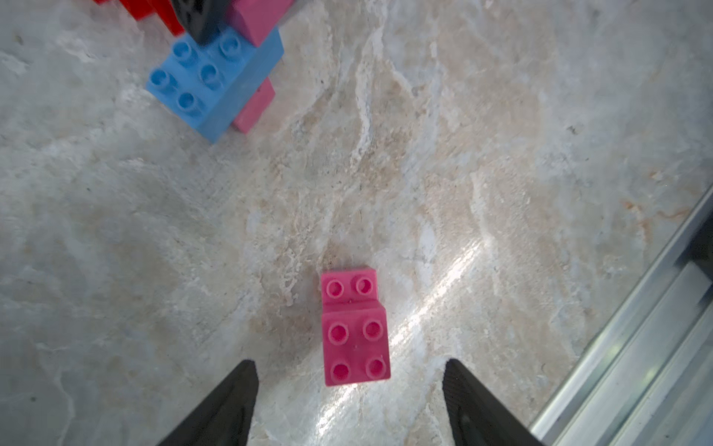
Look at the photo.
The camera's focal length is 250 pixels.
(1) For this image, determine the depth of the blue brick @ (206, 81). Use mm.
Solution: 117 millimeters.
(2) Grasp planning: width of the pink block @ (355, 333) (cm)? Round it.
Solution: 3 centimeters.
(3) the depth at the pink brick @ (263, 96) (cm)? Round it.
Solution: 15 centimeters.
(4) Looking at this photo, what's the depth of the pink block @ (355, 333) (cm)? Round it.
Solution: 12 centimeters.
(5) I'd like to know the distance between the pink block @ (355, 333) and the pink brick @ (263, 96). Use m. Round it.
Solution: 0.14 meters.
